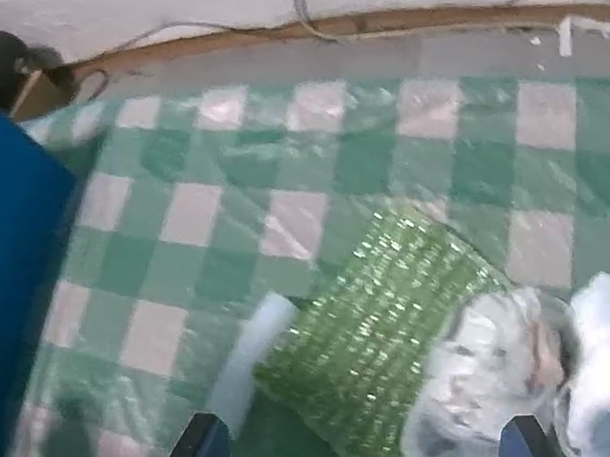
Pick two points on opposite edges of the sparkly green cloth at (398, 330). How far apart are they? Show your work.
Real size: about 10.7 cm
Edges: (319, 435), (465, 242)
Apparent size = sqrt((465 - 319)^2 + (435 - 242)^2) = 242 px
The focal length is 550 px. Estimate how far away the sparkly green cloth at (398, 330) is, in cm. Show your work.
Depth = focal length * real size / apparent size = 550 * 10.7 / 242 = 24.3 cm
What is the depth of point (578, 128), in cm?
24.5
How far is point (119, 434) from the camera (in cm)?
24.0
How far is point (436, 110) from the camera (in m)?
0.26
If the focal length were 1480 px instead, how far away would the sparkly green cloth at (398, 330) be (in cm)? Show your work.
Depth = focal length * real size / apparent size = 1480 * 10.7 / 242 = 65.4 cm
